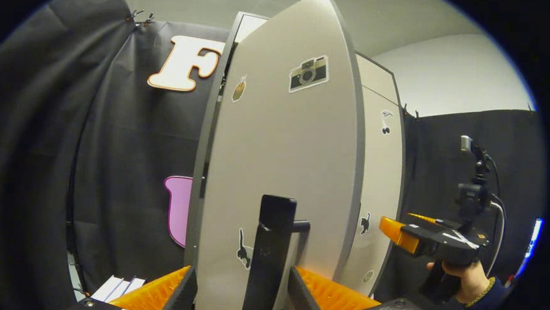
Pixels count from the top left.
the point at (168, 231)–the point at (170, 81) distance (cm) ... 56.5
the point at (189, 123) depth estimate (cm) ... 59.1
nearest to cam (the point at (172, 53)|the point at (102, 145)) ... point at (102, 145)
